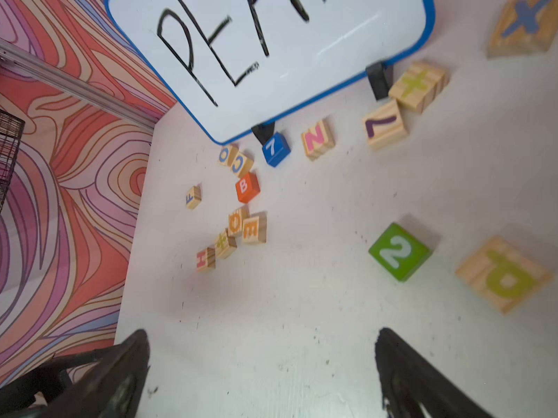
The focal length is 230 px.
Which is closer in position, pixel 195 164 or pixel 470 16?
pixel 470 16

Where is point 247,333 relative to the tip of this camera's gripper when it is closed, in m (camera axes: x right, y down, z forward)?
(-0.034, 0.089, 0.185)

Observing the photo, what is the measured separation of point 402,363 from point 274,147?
269mm

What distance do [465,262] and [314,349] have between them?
0.141m

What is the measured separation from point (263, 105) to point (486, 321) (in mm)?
277

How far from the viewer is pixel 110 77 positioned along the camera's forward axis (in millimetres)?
604

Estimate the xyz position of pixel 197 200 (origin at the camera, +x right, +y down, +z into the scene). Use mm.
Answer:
(-152, -14, 429)

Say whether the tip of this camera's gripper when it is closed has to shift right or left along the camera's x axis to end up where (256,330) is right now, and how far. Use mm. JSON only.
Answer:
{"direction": "left", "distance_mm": 23}

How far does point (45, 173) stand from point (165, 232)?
369mm

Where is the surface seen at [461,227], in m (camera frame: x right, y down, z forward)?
(0.131, 0.013, 0.176)

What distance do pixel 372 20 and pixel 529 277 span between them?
20.3 cm

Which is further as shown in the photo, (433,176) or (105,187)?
(105,187)

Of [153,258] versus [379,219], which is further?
[153,258]

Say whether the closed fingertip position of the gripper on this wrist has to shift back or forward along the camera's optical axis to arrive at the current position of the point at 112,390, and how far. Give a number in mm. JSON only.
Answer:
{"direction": "back", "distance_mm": 25}

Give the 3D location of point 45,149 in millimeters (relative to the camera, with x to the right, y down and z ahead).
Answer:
(-599, -141, 569)

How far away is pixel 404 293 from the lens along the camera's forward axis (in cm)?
18.8

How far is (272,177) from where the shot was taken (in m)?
0.321

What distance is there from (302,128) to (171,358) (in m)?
0.388

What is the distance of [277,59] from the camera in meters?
0.248

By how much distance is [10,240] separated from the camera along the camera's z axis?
504 mm

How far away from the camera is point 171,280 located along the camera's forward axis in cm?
43.1

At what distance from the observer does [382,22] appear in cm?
19.5

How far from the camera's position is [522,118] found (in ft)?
0.556

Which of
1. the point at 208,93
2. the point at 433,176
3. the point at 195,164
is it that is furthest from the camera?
the point at 195,164

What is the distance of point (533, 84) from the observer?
170mm

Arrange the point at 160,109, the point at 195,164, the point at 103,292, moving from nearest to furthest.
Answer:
the point at 195,164, the point at 103,292, the point at 160,109

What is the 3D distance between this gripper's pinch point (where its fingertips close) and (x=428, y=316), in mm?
139
